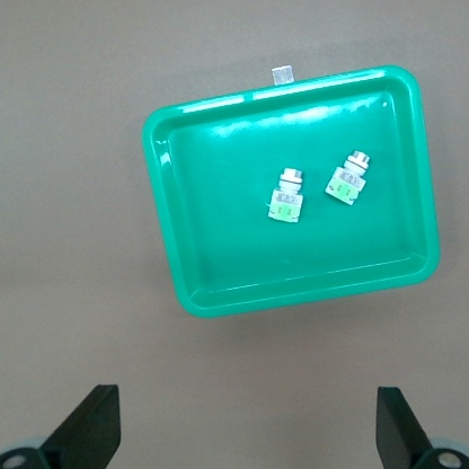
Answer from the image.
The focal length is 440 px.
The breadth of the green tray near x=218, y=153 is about 33 centimeters.
